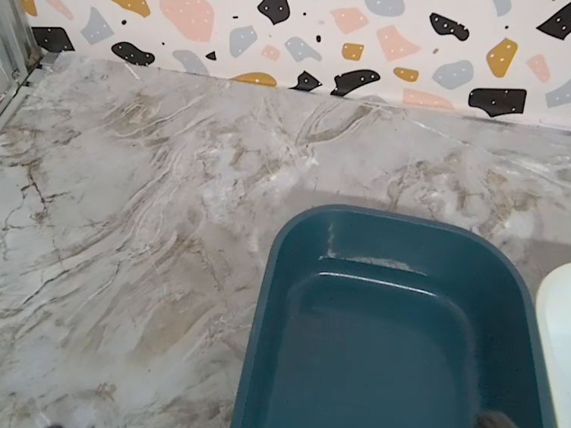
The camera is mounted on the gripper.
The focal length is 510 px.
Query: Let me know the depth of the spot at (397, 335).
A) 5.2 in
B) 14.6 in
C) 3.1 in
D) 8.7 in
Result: B
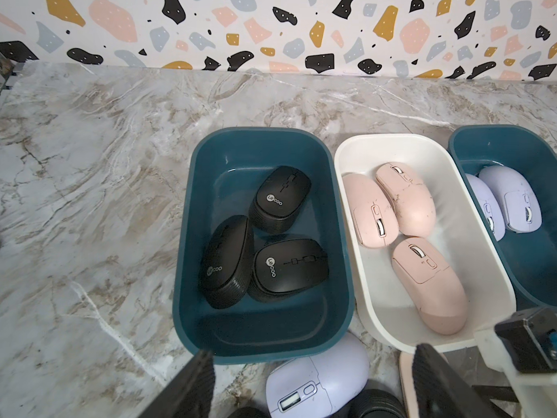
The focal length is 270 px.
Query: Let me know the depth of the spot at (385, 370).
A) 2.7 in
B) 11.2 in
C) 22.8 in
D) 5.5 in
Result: B
